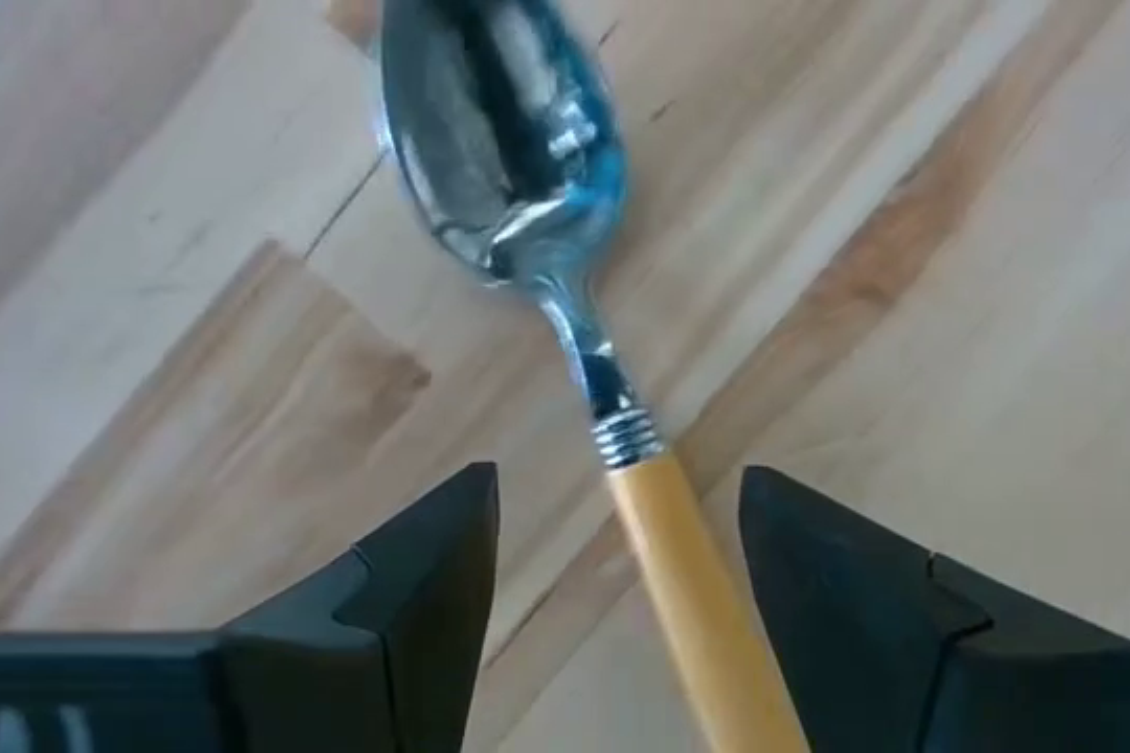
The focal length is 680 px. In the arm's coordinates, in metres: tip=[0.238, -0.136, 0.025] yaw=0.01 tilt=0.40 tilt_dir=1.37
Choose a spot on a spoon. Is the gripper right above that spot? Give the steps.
Spoon: pixel (503, 134)
Spot straight below the gripper: (617, 490)
Gap right in the picture ≈ -0.021 m
Gap up in the picture ≈ 0.064 m
Picture right, in the arm's axes = (cos(yaw), sin(yaw)) = (cos(0.01), sin(0.01)) = (1.000, 0.010)
Picture up, in the arm's axes = (-sin(yaw), cos(yaw)) = (-0.010, 1.000)
Move = gap right × picture right + gap up × picture up = -0.021 × (1.000, 0.010) + 0.064 × (-0.010, 1.000) = (-0.022, 0.064) m
New position = tip + move = (0.238, -0.136) + (-0.022, 0.064) = (0.216, -0.072) m
Length of the move = √((-0.022)² + 0.064²) = 0.068 m
Lined up (within 0.02 m)? 0.068 ≥ 0.02, so no
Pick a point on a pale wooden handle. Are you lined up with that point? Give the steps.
Pale wooden handle: pixel (720, 651)
Spot straight below the gripper: (617, 490)
Gap right in the picture ≈ 0.018 m
Gap up in the picture ≈ -0.028 m
Picture right, in the arm's axes = (cos(yaw), sin(yaw)) = (cos(0.01), sin(0.01)) = (1.000, 0.010)
Picture up, in the arm's axes = (-sin(yaw), cos(yaw)) = (-0.010, 1.000)
Move = gap right × picture right + gap up × picture up = 0.018 × (1.000, 0.010) + (-0.028) × (-0.010, 1.000) = (0.018, -0.028) m
New position = tip + move = (0.238, -0.136) + (0.018, -0.028) = (0.256, -0.164) m
Length of the move = √(0.018² + (-0.028)²) = 0.033 m
Lined up (within 0.02 m)? 0.033 ≥ 0.02, so no
